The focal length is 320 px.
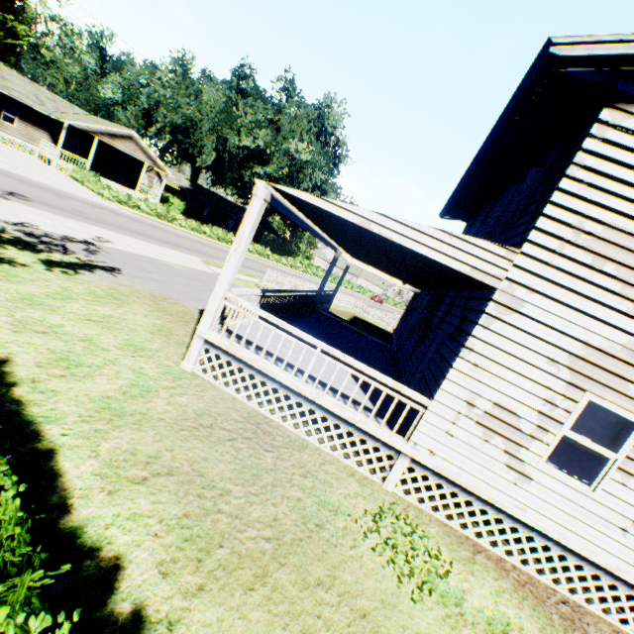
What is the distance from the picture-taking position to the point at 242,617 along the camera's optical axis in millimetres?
3201

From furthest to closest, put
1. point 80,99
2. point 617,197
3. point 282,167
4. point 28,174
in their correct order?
point 80,99 > point 282,167 > point 28,174 > point 617,197

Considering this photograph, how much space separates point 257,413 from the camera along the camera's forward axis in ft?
22.4

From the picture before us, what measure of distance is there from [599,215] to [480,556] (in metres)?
6.30

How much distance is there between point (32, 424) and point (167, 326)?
16.1ft

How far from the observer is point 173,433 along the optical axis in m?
5.16

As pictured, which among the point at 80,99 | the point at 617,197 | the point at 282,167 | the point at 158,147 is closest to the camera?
the point at 617,197

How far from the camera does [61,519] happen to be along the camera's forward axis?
329cm

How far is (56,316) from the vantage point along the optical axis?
680 cm

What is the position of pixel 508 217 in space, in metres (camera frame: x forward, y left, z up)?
(7.72, -4.67, 2.43)

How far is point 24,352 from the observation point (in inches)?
210

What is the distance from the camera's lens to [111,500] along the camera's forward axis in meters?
3.69

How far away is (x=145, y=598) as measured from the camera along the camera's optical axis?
299cm

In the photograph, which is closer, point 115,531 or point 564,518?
point 115,531

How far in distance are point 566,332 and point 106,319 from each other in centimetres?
966

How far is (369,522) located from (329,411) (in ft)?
6.78

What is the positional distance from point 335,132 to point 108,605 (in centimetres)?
5141

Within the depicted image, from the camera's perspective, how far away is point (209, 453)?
5105 mm

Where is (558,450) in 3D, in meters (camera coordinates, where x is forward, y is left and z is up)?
(12.27, -9.34, -5.16)

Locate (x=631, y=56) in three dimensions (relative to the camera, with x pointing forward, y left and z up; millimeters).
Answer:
(4629, -4593, 3797)

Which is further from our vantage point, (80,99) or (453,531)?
(80,99)

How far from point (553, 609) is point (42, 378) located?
9.19 metres

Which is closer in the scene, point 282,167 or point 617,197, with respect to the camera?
point 617,197
